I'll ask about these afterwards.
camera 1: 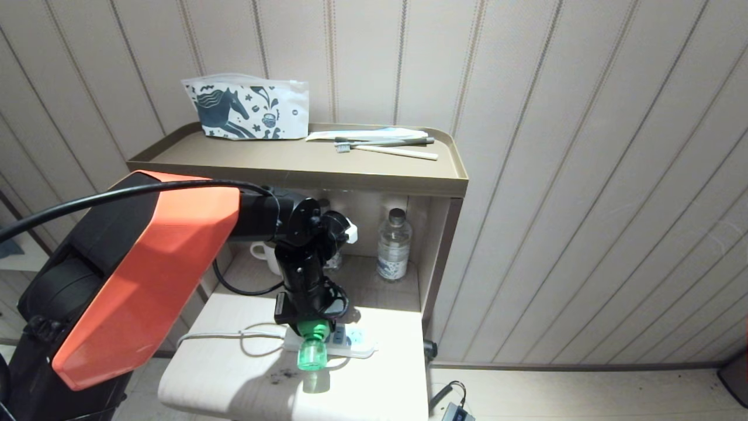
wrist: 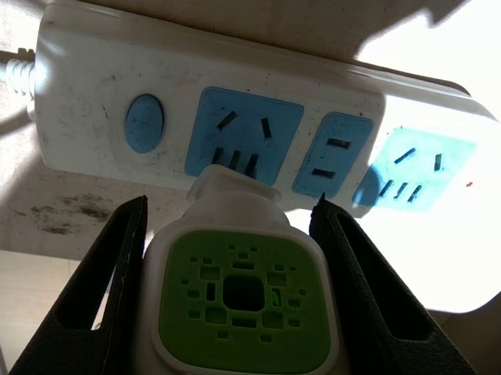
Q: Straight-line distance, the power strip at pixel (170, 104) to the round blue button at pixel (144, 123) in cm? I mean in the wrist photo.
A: 1.1 cm
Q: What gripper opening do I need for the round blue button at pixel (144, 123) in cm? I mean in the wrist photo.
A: 1.4 cm
